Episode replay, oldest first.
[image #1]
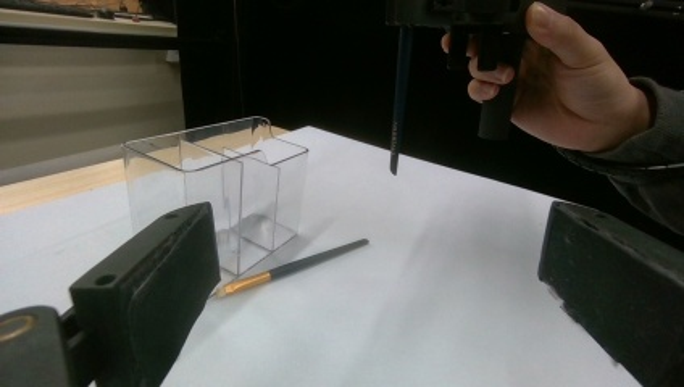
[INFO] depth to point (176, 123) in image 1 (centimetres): 178.2
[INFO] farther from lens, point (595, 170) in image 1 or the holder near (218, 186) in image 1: point (595, 170) in image 1
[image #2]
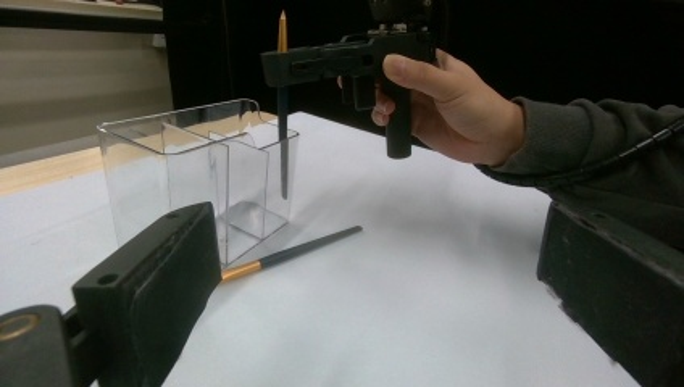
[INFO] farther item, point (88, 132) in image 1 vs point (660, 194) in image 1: point (88, 132) in image 1
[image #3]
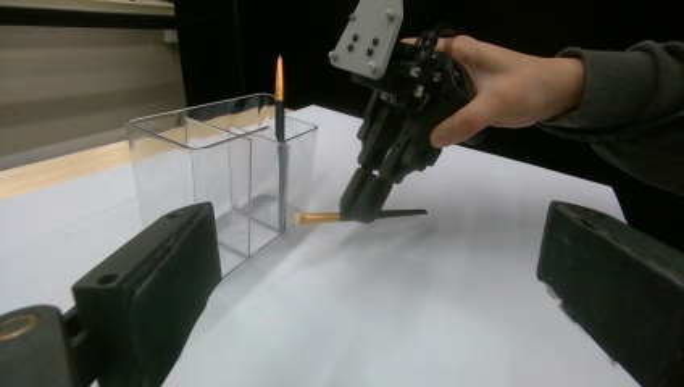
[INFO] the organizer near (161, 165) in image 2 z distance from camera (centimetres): 17.8
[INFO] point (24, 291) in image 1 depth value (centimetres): 22.7
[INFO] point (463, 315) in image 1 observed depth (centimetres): 27.2
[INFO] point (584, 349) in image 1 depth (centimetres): 25.8
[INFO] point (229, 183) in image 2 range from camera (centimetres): 22.6
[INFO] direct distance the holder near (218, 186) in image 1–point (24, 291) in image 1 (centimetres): 15.0
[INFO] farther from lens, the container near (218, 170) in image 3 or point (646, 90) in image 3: point (646, 90) in image 3
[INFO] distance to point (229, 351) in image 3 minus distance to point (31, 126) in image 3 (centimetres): -103.9
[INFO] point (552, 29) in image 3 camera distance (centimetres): 79.8
